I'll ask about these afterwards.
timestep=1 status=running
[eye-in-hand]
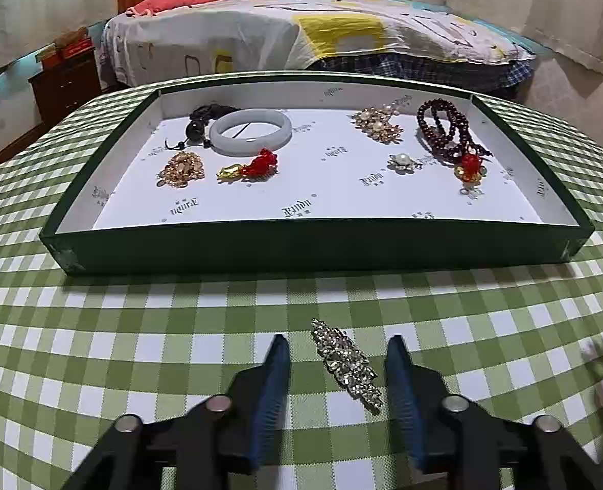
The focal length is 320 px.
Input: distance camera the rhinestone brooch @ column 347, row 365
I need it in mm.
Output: 121 millimeters
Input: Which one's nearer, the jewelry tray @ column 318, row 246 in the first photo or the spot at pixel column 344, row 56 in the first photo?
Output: the jewelry tray @ column 318, row 246 in the first photo
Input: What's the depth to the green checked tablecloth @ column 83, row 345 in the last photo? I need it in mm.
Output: 126 millimeters
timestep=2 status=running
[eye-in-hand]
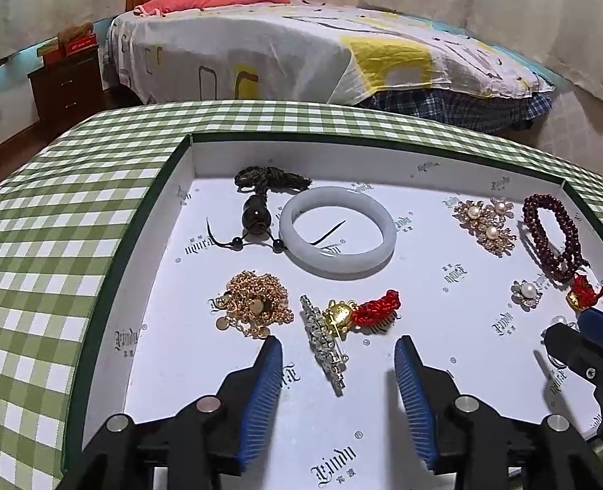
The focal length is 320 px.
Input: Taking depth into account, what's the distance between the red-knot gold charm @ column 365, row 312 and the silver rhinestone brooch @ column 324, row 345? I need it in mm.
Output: 25 millimeters
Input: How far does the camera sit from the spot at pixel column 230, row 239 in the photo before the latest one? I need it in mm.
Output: 135 millimeters
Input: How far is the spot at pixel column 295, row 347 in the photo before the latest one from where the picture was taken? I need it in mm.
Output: 129 millimeters
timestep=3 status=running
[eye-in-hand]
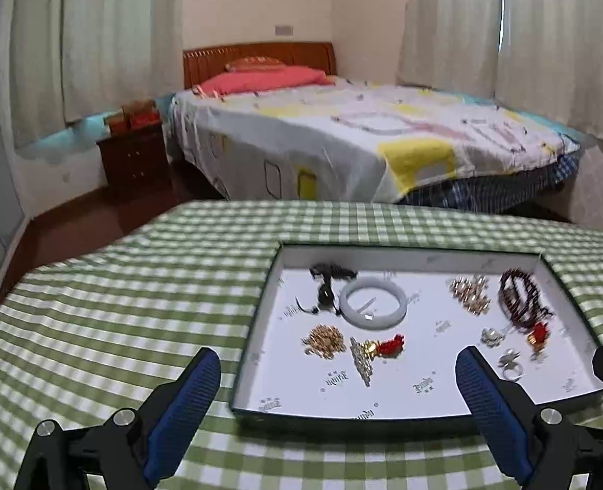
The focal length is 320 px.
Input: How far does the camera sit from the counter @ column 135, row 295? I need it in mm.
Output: 346 millimeters
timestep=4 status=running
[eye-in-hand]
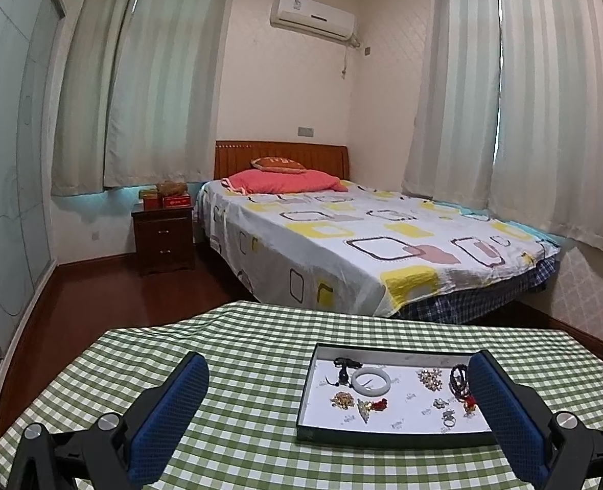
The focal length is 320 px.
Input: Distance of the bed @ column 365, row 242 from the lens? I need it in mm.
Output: 1076 millimeters
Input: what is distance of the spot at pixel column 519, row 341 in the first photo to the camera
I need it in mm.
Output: 125 millimeters
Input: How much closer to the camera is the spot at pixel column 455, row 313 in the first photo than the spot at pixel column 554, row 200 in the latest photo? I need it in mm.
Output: 1210 millimeters
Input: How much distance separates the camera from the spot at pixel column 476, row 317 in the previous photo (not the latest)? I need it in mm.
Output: 282 millimeters
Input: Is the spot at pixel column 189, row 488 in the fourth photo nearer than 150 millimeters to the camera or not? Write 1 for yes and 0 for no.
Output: 0
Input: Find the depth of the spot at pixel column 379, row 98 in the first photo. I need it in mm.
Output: 285 millimeters
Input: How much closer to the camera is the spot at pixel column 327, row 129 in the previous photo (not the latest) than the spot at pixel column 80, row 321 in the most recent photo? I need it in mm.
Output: 794 millimeters
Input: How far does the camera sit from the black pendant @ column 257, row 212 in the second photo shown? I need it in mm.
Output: 177 millimeters
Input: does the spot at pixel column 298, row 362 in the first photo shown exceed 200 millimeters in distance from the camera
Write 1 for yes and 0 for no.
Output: 0
